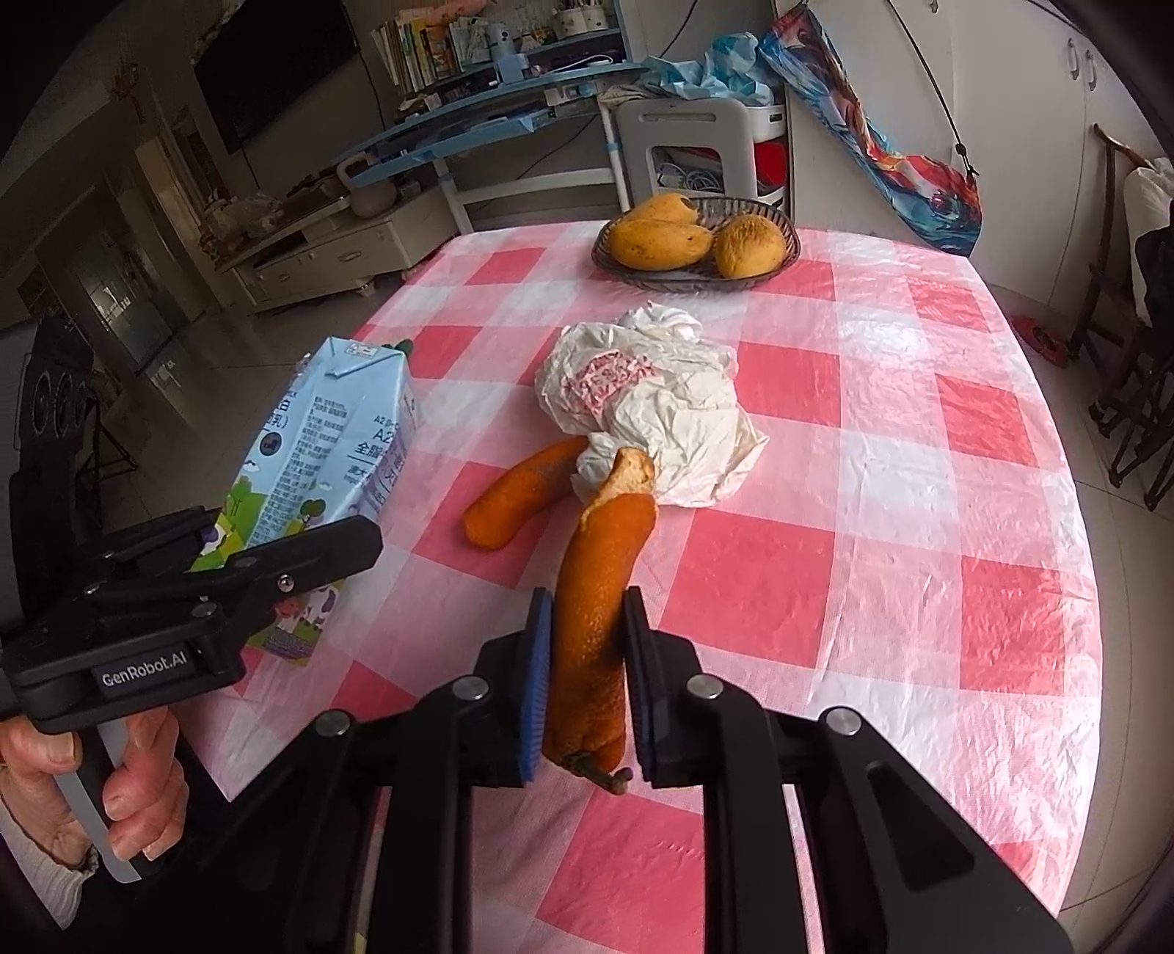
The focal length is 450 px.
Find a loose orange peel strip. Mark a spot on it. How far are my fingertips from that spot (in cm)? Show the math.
Where the fingertips would meet: pixel (590, 617), depth ≈ 12.9 cm
Loose orange peel strip: pixel (525, 496), depth ≈ 17.6 cm
Ahead = object depth - fingertip depth = 17.6 - 12.9 = 4.7 cm
Right of the fingertips ≈ -2.5 cm
Down from the fingertips ≈ -3.5 cm
Distance = sqrt(ahead^2 + right^2 + down^2) = sqrt(4.7^2 + (-2.5)^2 + (-3.5)^2) = 6.4 cm
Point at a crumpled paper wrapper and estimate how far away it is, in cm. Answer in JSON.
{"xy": [661, 412], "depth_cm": 15.5}
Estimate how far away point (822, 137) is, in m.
0.66
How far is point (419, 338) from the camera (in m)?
0.30
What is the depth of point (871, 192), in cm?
69.6
